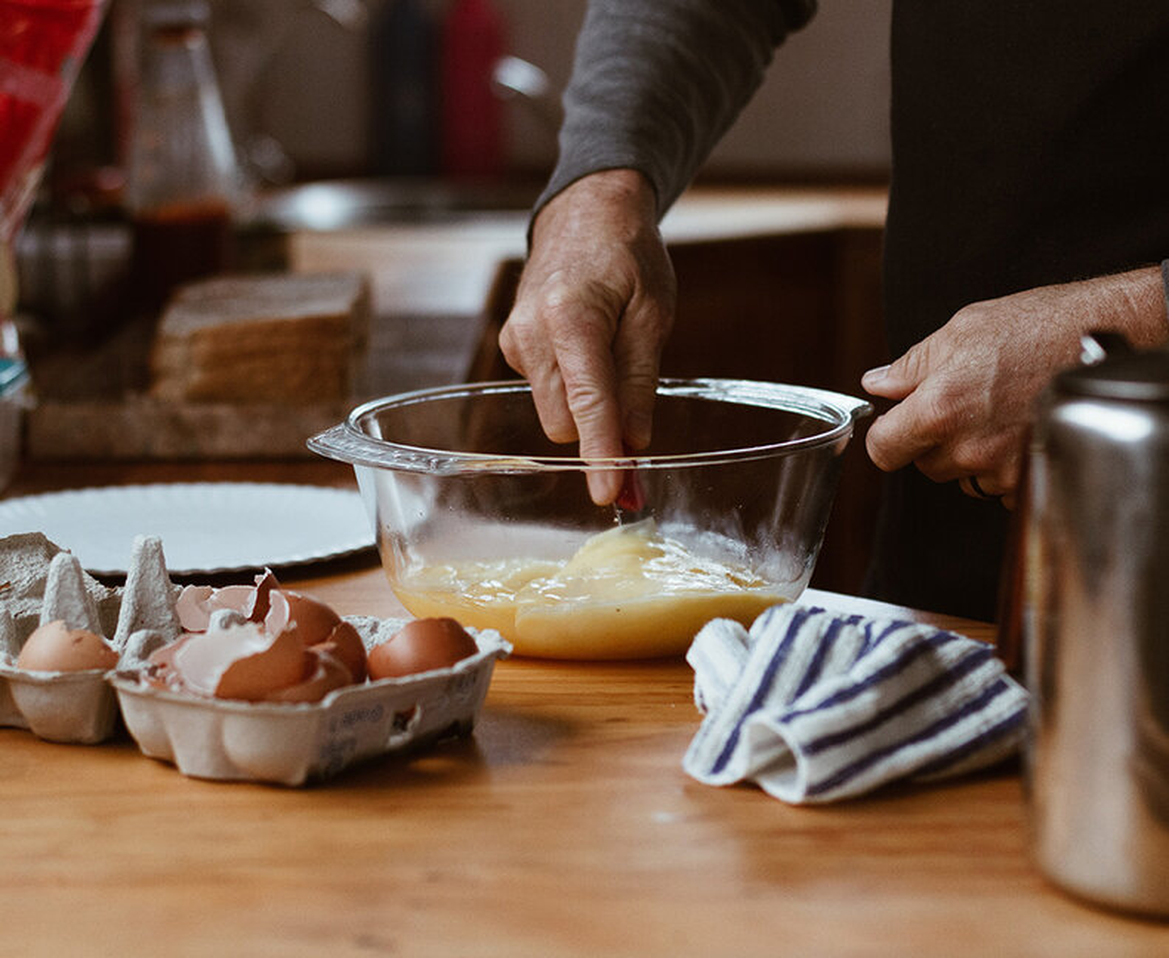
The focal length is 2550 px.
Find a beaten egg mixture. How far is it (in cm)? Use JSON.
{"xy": [594, 596], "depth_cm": 127.4}
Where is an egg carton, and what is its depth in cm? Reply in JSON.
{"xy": [310, 723], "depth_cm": 105.2}
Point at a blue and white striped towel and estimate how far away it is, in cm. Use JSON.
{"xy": [845, 702], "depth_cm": 106.1}
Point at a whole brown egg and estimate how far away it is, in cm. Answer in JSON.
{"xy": [420, 648], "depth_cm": 110.4}
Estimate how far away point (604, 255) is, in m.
1.486
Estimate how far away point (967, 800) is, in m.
1.068
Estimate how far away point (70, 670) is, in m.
1.108
